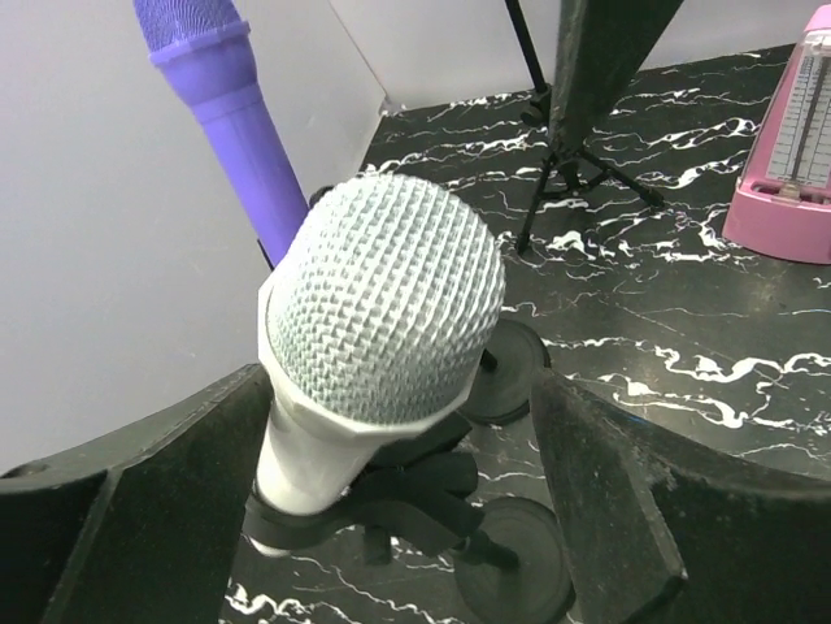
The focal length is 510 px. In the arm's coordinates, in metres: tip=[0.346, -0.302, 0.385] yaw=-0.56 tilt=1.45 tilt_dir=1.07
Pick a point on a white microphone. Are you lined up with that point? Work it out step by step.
White microphone: at (382, 298)
Going straight down, the gripper lands at: (603, 545)
Offset right in the picture ≈ 0.023 m (measured in the arm's xy plane; from this camera angle, the point appears left of the landing spot)
Offset up in the picture ≈ -0.008 m (measured in the arm's xy plane; from this camera angle, the point appears above the landing spot)
Picture right, in the arm's axes = (cos(yaw), sin(yaw)) = (cos(-0.56), sin(-0.56)) = (0.847, -0.531)
Picture up, in the arm's axes = (-sin(yaw), cos(yaw)) = (0.531, 0.847)
Move = offset right × picture right + offset up × picture up = 0.023 × (0.847, -0.531) + (-0.008) × (0.531, 0.847) = (0.015, -0.019) m
Goal = tip + move = (0.346, -0.302) + (0.015, -0.019) = (0.361, -0.321) m
Distance to move = √(0.015² + (-0.019)²) = 0.024 m
Lined up (within 0.02 m)? 0.024 ≥ 0.02, so no
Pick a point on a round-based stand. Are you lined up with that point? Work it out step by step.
Round-based stand: at (514, 358)
Going straight down, the gripper lands at: (603, 545)
Offset right in the picture ≈ -0.050 m
Offset up in the picture ≈ 0.179 m
Picture right, in the arm's axes = (cos(yaw), sin(yaw)) = (cos(-0.56), sin(-0.56)) = (0.847, -0.531)
Picture up, in the arm's axes = (-sin(yaw), cos(yaw)) = (0.531, 0.847)
Move = offset right × picture right + offset up × picture up = -0.050 × (0.847, -0.531) + 0.179 × (0.531, 0.847) = (0.053, 0.178) m
Goal = tip + move = (0.346, -0.302) + (0.053, 0.178) = (0.399, -0.124) m
Distance to move = √(0.053² + 0.178²) = 0.186 m
Lined up (within 0.02 m)? 0.186 ≥ 0.02, so no
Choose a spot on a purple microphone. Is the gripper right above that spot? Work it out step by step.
Purple microphone: at (198, 38)
Going straight down, the gripper lands at: (603, 545)
Offset right in the picture ≈ -0.077 m
Offset up in the picture ≈ 0.162 m
Picture right, in the arm's axes = (cos(yaw), sin(yaw)) = (cos(-0.56), sin(-0.56)) = (0.847, -0.531)
Picture up, in the arm's axes = (-sin(yaw), cos(yaw)) = (0.531, 0.847)
Move = offset right × picture right + offset up × picture up = -0.077 × (0.847, -0.531) + 0.162 × (0.531, 0.847) = (0.021, 0.178) m
Goal = tip + move = (0.346, -0.302) + (0.021, 0.178) = (0.367, -0.124) m
Distance to move = √(0.021² + 0.178²) = 0.179 m
Lined up (within 0.02 m)? 0.179 ≥ 0.02, so no
